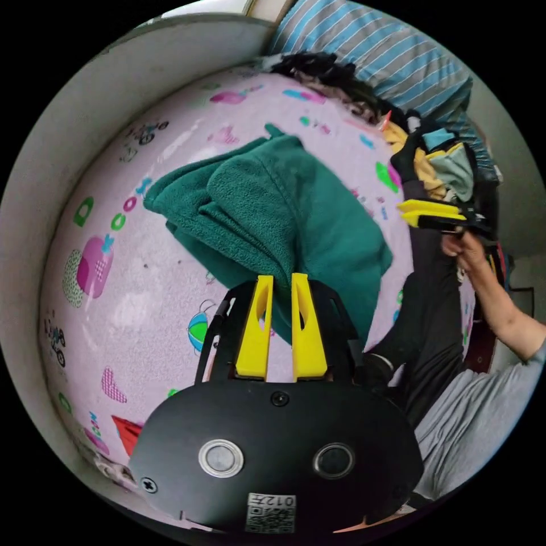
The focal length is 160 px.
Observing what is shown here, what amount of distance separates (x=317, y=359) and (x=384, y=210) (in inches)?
22.29

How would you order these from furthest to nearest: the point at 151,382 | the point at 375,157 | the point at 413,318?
the point at 375,157
the point at 413,318
the point at 151,382

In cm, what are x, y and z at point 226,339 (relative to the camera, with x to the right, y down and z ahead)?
(-2.5, 3.0, 7.4)

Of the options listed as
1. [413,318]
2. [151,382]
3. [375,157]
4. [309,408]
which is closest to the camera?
[309,408]

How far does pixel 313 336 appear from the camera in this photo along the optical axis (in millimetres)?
77

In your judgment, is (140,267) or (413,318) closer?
(140,267)

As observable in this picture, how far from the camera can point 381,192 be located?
44.6cm

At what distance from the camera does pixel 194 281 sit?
289mm

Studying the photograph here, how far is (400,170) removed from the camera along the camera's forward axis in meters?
0.463

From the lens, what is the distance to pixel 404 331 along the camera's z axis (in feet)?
1.094

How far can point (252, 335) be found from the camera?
3.05 inches

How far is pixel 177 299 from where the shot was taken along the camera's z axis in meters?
0.278

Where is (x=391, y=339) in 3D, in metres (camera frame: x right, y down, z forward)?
(0.306, 0.161, 0.340)

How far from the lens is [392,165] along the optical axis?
1.621ft

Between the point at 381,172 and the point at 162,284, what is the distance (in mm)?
799

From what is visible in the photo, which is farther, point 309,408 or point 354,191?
point 354,191

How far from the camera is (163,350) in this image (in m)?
0.260

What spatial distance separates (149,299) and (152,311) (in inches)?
0.99

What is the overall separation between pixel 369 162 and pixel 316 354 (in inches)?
28.26

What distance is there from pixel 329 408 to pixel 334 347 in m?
0.032

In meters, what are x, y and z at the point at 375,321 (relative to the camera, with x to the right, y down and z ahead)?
(0.268, 0.113, 0.372)

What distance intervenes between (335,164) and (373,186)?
6.36 inches

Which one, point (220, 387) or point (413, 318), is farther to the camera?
point (413, 318)
